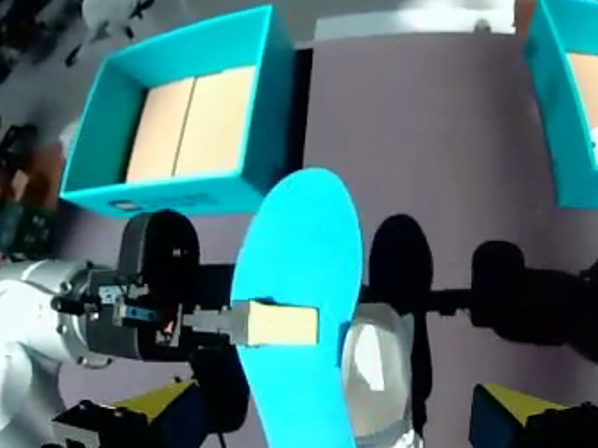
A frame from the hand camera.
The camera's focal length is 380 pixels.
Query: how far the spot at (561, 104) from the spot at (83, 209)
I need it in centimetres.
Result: 89.2 cm.
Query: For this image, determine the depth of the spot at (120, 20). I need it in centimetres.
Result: 98.6 cm.
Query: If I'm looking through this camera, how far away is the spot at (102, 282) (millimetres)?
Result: 256 mm.
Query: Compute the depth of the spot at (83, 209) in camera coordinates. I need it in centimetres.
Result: 73.0 cm.
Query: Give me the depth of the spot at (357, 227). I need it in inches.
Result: 9.5 in.
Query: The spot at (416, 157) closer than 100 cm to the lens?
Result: Yes.
